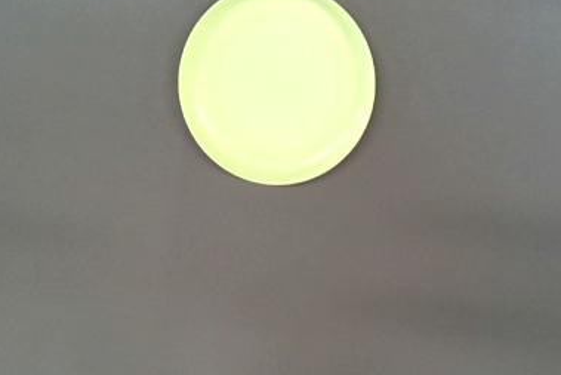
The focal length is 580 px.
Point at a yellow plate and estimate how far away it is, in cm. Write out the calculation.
Position in the image: (276, 62)
Edge pixels: (179, 83), (373, 83)
Apparent size = 373 − 179 = 194 px
Actual size ≈ 18.3 cm
Distance from the camera = focal length × actual size ÷ apparent size = 580 × 18.3 ÷ 194 = 54.7 cm
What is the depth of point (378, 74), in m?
0.544
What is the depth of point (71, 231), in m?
0.610
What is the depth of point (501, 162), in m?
0.567
